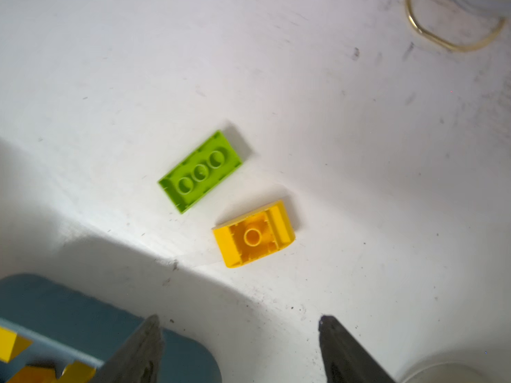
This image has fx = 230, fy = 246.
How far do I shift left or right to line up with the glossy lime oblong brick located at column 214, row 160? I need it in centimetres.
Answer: Left by 1.6 centimetres.
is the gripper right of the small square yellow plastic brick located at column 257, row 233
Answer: No.
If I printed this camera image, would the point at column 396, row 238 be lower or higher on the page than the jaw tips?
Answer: Higher.
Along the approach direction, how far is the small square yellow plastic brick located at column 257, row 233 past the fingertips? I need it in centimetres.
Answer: 8.7 centimetres.
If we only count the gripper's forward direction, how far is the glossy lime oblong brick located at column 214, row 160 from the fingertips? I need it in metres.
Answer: 0.116 metres.
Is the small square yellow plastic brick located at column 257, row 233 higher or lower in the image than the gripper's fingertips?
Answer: Higher.
